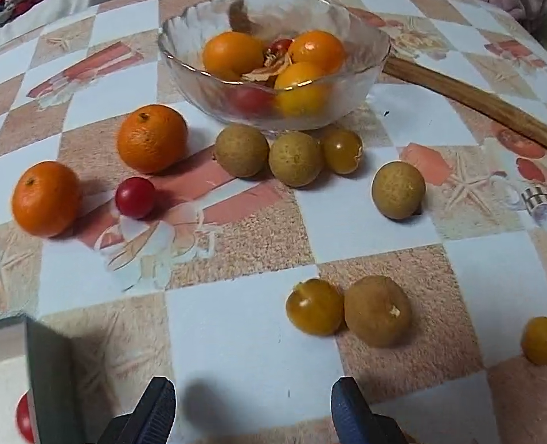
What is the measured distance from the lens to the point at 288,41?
22.0cm

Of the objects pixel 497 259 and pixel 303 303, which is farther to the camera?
pixel 497 259

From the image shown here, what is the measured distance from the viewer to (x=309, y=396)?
123 millimetres

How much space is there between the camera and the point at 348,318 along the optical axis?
0.125 m

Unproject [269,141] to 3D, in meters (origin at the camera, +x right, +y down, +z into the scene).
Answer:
(-0.002, -0.041, 0.176)

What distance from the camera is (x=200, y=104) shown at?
176 mm

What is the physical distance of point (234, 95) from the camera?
0.158 meters

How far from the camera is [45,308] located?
13.9cm

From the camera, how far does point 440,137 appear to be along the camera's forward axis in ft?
0.670

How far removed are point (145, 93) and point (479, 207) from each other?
8.63 inches

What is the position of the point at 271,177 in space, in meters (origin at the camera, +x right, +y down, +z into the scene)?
(-0.001, -0.023, 0.180)

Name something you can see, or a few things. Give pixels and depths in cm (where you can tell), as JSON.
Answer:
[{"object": "green-walled box", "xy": [49, 377], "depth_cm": 10.3}, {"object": "glass bowl", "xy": [175, 51]}, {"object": "red cherry tomato", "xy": [136, 197], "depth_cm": 15.5}]

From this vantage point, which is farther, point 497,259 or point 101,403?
point 497,259

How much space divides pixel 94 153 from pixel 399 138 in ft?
0.595

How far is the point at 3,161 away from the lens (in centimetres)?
19.4

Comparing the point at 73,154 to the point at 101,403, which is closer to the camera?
the point at 101,403

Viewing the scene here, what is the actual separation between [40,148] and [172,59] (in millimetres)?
116

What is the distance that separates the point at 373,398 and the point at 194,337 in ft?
0.251
